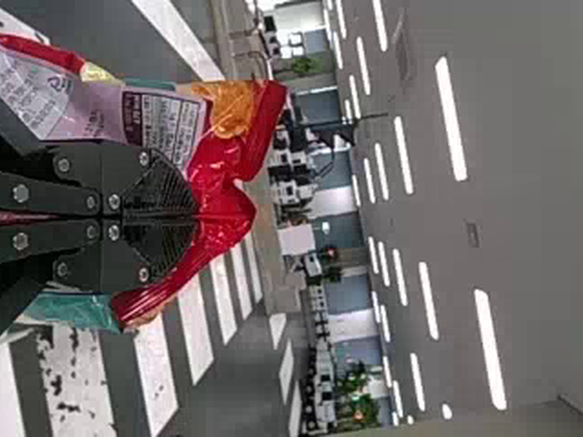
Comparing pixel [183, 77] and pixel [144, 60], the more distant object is pixel [183, 77].
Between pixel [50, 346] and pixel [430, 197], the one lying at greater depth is pixel [430, 197].
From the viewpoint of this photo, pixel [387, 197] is 8.51 m away.
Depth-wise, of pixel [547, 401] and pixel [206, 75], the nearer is pixel [547, 401].
